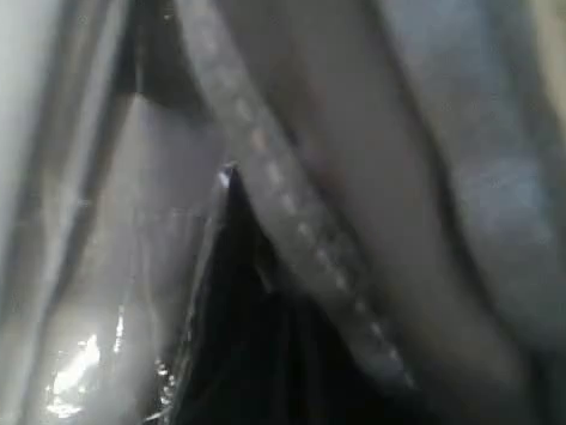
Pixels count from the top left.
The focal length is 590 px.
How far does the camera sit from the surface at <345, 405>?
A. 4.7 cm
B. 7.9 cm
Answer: B
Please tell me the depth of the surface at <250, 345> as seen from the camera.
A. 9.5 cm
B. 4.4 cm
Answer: A
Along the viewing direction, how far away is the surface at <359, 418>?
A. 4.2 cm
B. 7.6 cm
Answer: B
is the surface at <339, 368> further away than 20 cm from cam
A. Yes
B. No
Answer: B
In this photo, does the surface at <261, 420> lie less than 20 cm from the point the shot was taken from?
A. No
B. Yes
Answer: B
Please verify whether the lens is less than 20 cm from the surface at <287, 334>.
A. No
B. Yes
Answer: B
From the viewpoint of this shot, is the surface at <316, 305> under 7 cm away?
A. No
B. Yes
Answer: A
